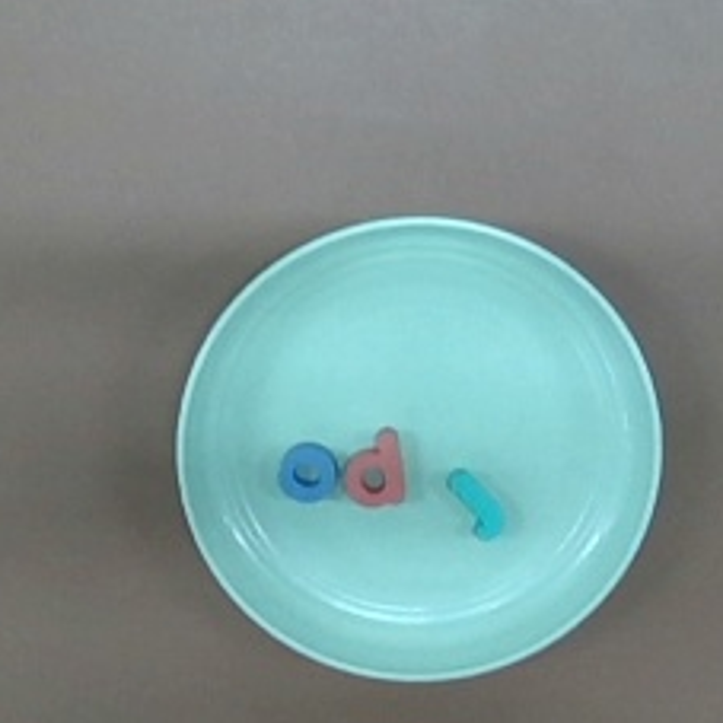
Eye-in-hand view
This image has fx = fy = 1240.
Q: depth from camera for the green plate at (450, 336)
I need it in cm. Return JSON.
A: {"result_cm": 51.7}
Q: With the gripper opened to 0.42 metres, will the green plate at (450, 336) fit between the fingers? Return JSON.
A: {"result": true}
